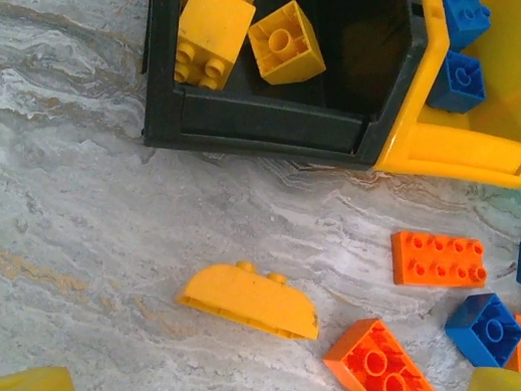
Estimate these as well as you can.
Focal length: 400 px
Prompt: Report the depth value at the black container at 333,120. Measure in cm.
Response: 19.3 cm

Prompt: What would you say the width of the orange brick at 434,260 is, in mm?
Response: 31 mm

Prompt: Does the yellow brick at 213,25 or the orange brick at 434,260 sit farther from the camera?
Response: The orange brick

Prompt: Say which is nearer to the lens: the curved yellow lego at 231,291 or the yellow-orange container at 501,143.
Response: The curved yellow lego

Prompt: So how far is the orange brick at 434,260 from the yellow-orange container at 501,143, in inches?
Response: 3.1 in

